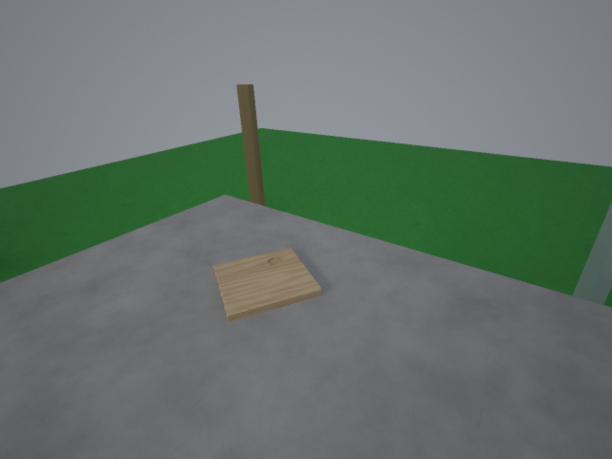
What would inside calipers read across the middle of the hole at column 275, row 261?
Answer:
1.8 cm
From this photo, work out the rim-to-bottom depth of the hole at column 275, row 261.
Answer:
0.3 cm
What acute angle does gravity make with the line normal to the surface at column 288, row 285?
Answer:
0°
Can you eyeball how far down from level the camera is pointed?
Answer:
27°
